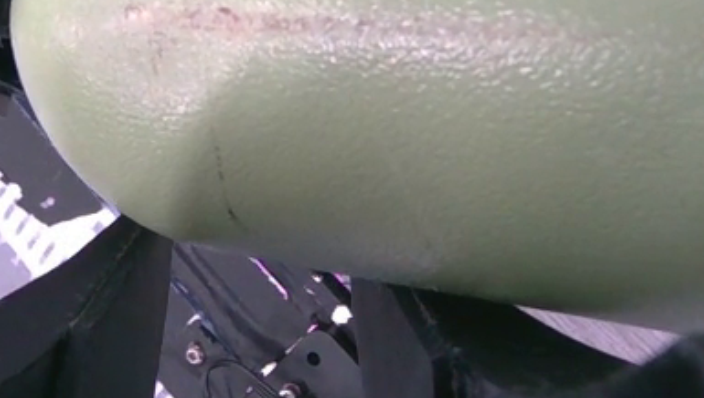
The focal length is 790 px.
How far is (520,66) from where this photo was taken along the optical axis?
7.0 cm

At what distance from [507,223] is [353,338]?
286 mm

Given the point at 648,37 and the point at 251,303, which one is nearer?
the point at 648,37

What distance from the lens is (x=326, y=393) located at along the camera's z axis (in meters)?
0.357

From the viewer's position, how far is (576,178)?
0.073 meters

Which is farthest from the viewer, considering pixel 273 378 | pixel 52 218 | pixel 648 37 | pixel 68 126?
pixel 52 218

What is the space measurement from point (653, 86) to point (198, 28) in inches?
1.65

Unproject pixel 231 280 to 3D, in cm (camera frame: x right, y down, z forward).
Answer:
(-5.8, 3.8, 37.4)

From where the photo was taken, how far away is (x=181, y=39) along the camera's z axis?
0.077m

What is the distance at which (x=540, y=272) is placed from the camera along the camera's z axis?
0.082 metres

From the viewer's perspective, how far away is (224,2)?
7.5 centimetres

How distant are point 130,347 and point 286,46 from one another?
0.053 meters

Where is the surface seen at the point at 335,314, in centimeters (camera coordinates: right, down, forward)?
(-0.8, 5.0, 35.6)

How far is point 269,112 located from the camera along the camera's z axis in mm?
77

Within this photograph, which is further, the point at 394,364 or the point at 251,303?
the point at 251,303

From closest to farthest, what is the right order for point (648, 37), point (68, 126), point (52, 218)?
1. point (648, 37)
2. point (68, 126)
3. point (52, 218)

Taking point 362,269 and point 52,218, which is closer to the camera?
point 362,269

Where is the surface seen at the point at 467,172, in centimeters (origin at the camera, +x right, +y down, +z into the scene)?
(1.0, -0.3, 7.5)

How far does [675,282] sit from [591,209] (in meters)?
0.012

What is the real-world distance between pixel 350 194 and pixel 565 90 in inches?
0.93

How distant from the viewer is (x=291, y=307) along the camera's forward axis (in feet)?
1.195

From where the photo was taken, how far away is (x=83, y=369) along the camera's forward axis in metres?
0.081
